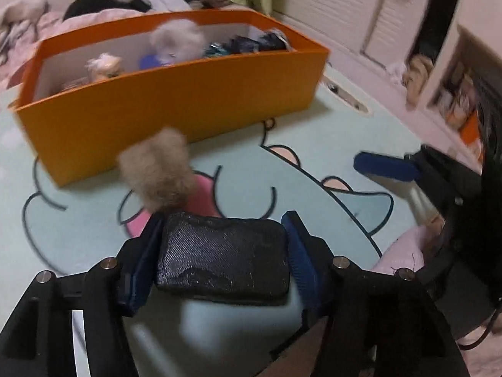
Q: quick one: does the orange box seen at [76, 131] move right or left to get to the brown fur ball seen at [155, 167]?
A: Right.
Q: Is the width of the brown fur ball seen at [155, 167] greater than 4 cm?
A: Nope.
